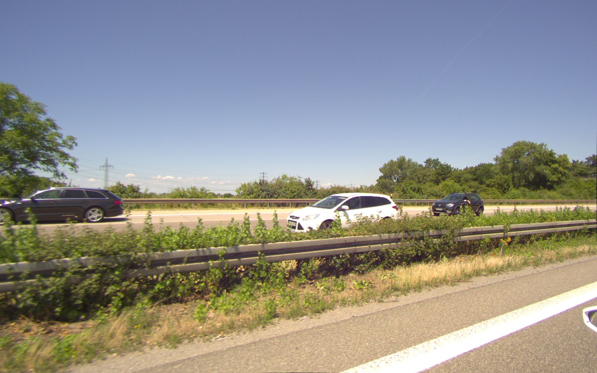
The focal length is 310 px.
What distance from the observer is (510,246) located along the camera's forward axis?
26.8ft

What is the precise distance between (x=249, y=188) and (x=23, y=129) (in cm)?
1539

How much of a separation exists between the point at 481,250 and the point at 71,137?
25.6m

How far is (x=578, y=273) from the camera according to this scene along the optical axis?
5621 mm

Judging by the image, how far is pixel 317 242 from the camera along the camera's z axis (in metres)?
5.12

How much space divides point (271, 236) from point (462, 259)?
403 cm

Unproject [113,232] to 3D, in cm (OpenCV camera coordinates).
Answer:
(-232, 53, 380)

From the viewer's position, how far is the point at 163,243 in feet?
13.0

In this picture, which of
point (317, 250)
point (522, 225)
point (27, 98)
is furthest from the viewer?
point (27, 98)

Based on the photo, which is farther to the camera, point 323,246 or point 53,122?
point 53,122

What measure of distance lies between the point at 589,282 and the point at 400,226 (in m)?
3.09

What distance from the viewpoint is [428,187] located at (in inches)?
1553

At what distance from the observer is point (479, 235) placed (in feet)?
25.0

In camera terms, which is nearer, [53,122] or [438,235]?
[438,235]

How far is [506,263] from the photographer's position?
21.0 feet

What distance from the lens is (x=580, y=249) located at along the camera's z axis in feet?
27.0

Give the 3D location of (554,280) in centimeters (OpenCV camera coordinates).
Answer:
(425, 148, 512)

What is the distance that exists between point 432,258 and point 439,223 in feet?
2.49

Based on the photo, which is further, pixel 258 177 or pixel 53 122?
pixel 258 177

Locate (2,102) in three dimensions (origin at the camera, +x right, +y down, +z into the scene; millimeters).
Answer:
(-17614, -4897, 18067)

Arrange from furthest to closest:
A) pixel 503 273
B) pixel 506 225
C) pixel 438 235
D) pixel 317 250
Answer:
pixel 506 225
pixel 438 235
pixel 503 273
pixel 317 250

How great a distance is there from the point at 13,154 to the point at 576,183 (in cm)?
9176

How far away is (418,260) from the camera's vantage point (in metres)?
6.03
